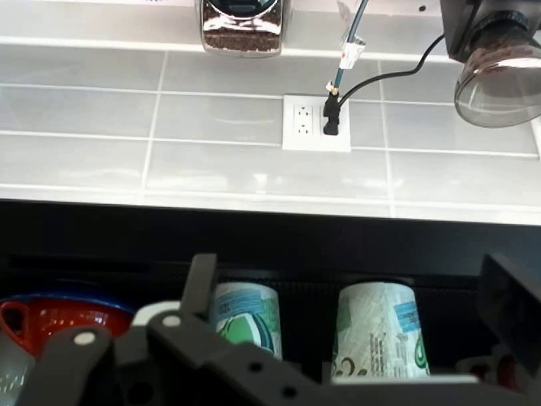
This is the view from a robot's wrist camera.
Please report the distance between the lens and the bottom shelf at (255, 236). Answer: 37.7 cm.
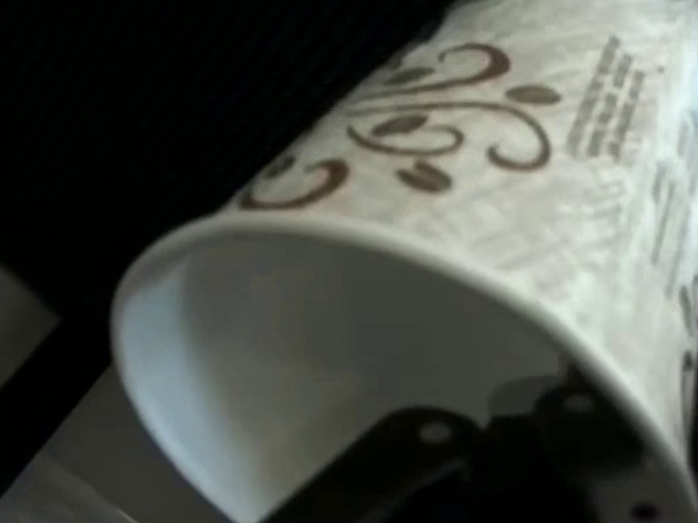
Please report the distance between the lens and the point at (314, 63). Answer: 25.9 cm.
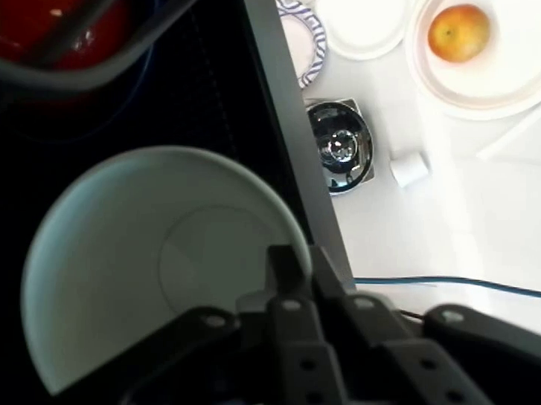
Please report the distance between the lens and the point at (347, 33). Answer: 88.8 cm.
